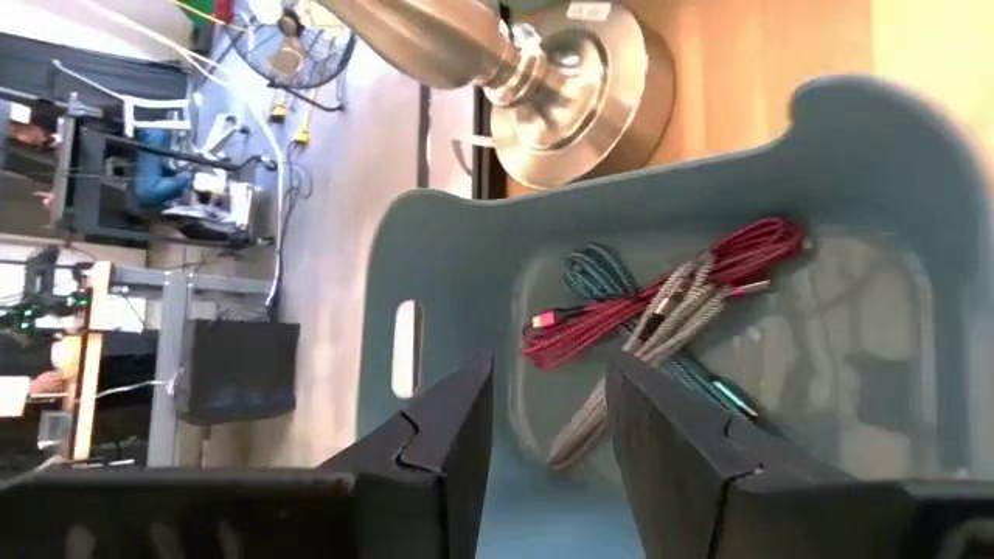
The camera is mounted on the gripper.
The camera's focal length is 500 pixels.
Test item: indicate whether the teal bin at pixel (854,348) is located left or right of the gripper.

Right, no doubt.

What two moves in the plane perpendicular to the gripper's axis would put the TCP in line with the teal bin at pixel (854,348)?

The gripper should go 151 millimeters to the right and 50 millimeters down.

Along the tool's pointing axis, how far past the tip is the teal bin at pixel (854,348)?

Roughly 108 millimeters.

